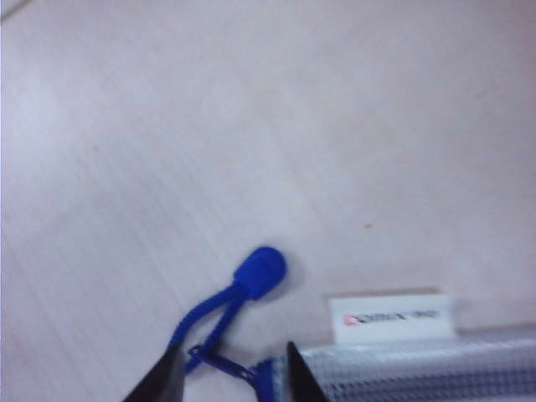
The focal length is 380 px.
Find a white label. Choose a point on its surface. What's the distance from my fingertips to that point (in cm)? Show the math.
Where the fingertips would meet: pixel (237, 348), depth ~ 9.6 cm
White label: pixel (393, 316), depth ~ 13.3 cm
Ahead = object depth - fingertip depth = 13.3 - 9.6 = 3.7 cm
Right of the fingertips ~ 5.1 cm
Down from the fingertips ~ 0.4 cm
Distance = sqrt(ahead**2 + right**2 + down**2) = sqrt(3.7**2 + 5.1**2 + 0.4**2) = 6.3 cm
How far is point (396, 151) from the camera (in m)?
0.14
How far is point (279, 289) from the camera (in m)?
0.14
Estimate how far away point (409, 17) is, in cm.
13.9
